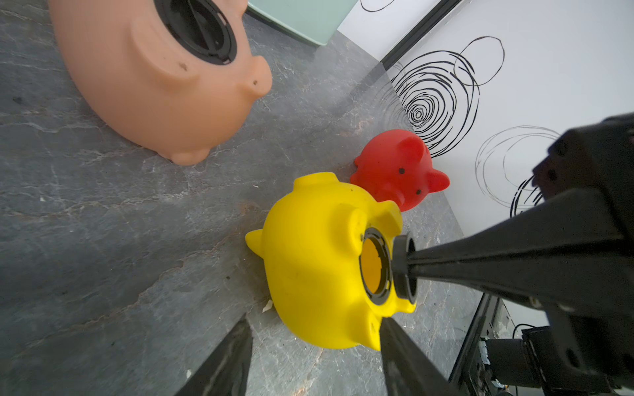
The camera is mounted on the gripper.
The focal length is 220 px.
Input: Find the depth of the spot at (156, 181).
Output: 0.165 m.
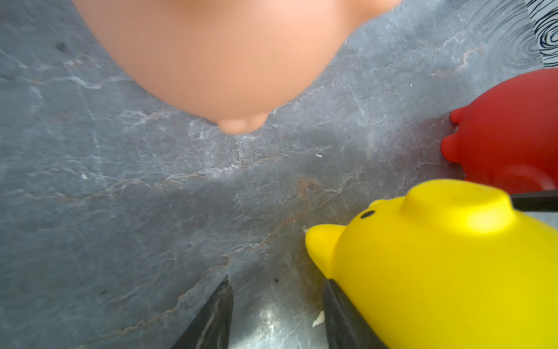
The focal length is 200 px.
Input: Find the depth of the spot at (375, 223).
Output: 0.089 m.
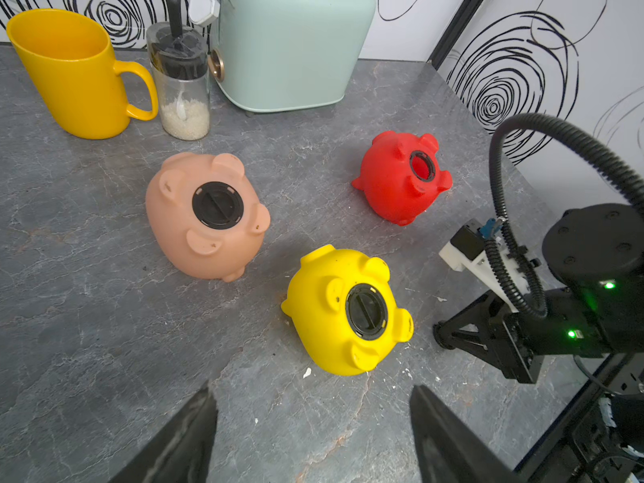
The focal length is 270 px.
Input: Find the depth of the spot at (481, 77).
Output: 0.714 m.
